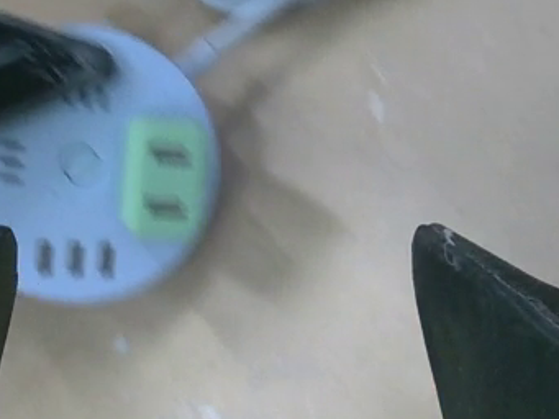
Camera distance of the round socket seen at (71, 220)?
Approximately 26.8 cm.
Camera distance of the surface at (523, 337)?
Approximately 9.8 cm.
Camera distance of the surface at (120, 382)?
Approximately 31.0 cm.
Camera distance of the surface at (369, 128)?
Approximately 28.9 cm.
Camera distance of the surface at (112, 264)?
Approximately 27.2 cm.
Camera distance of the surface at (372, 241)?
Approximately 27.6 cm.
